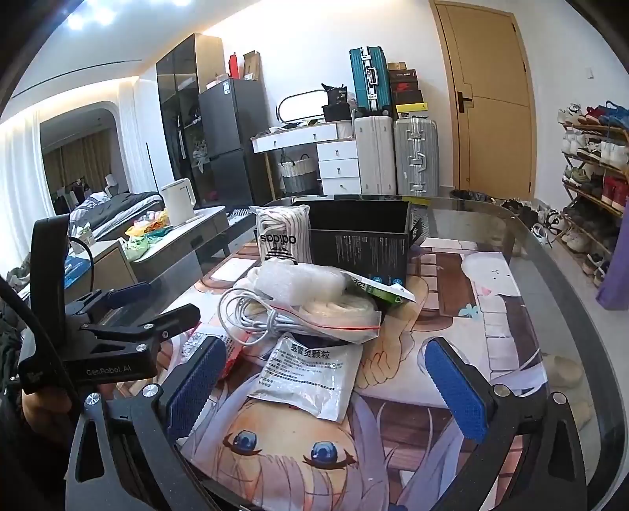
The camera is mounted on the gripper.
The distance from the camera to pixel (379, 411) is 14.9 centimetres.
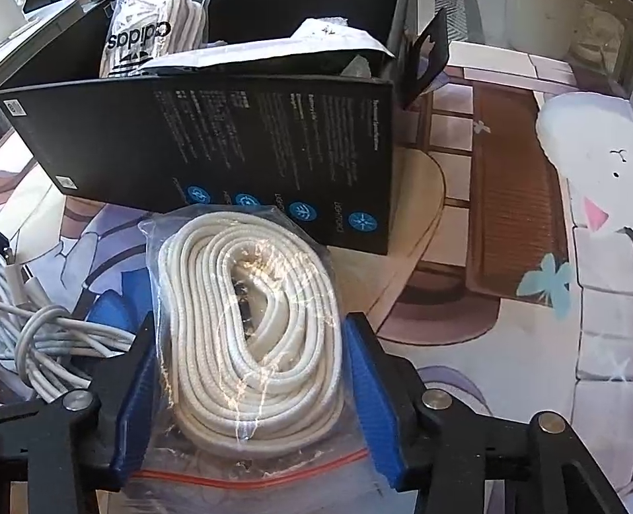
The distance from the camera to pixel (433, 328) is 13.5 centimetres.
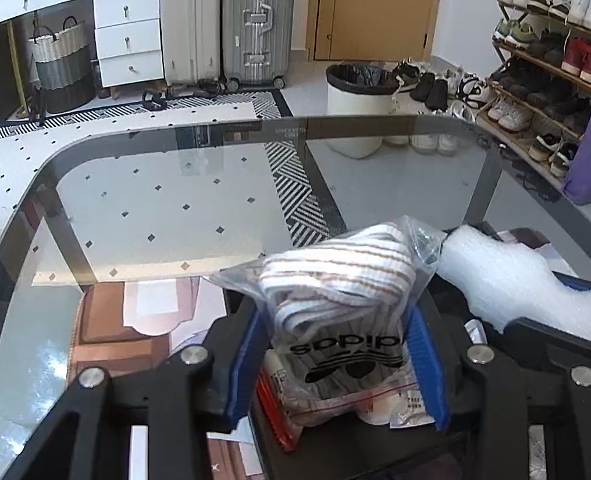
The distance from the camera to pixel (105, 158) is 43.6 centimetres.
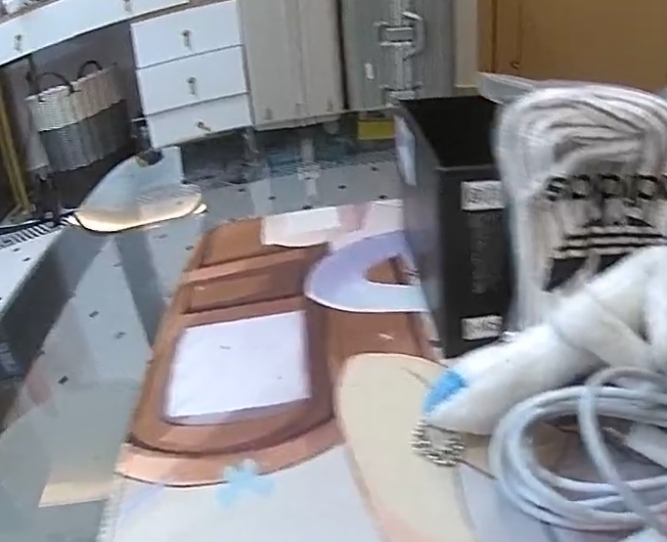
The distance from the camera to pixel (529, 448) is 16.3 centimetres.
